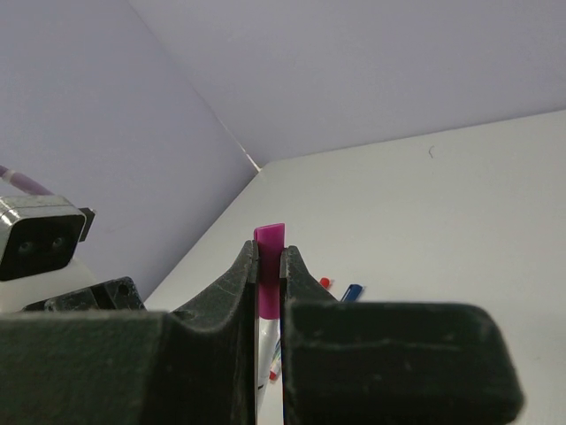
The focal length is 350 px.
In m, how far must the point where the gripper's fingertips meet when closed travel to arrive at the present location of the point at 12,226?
0.142

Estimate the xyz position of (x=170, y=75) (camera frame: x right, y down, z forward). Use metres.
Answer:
(-0.284, -0.319, 0.823)

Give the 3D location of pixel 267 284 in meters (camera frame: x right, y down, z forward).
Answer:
(-0.009, 0.031, 0.145)

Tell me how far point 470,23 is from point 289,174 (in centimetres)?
45.7

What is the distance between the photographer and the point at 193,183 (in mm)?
861

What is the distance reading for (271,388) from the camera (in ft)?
1.273

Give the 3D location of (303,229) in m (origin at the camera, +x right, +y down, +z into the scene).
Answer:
(0.024, 0.034, 0.600)

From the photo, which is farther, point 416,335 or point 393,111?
point 393,111

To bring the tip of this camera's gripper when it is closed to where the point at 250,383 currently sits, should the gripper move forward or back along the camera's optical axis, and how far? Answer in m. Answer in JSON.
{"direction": "back", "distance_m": 0.046}

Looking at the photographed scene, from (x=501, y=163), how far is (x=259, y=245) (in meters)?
0.436

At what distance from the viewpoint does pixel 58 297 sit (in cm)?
18.5

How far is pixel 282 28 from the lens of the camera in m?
0.612

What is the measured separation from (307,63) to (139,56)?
0.399 metres

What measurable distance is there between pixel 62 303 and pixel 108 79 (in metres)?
0.689

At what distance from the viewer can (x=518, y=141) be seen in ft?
1.541

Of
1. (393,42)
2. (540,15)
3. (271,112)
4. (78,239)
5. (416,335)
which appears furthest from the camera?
(271,112)

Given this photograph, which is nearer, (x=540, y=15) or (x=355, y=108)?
(x=540, y=15)

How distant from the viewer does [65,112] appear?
677mm

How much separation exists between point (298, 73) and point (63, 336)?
0.692 metres

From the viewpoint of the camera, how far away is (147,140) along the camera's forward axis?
78.6 cm

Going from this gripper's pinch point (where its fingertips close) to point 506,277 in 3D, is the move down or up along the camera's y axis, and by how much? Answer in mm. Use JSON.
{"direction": "down", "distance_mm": 49}

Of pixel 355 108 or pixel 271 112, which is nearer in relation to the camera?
pixel 355 108

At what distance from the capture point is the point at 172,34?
764 mm

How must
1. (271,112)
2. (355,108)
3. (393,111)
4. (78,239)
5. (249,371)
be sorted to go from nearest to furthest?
(249,371), (78,239), (393,111), (355,108), (271,112)

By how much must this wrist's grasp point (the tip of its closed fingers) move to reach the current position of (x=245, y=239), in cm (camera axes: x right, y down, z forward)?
(-8.4, 4.1, 53.8)

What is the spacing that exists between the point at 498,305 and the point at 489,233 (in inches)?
3.71

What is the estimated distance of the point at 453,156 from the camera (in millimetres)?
524
